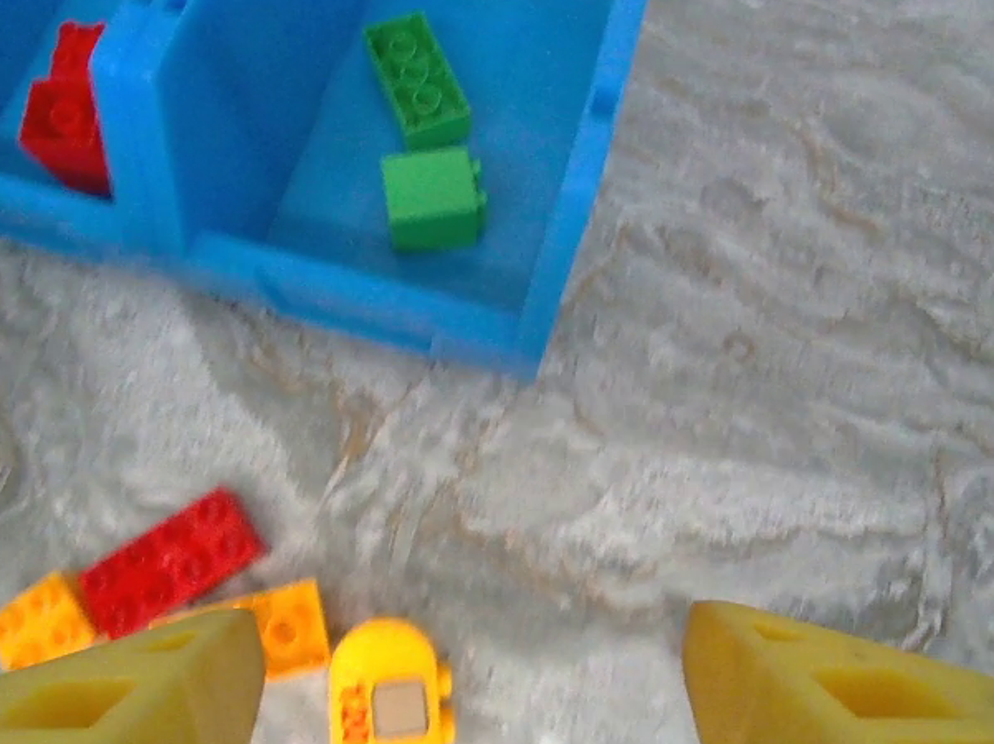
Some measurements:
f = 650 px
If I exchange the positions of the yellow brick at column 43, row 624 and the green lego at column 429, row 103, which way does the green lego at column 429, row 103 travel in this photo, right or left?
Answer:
Left.
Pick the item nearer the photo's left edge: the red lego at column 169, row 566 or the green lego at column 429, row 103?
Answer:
The red lego.
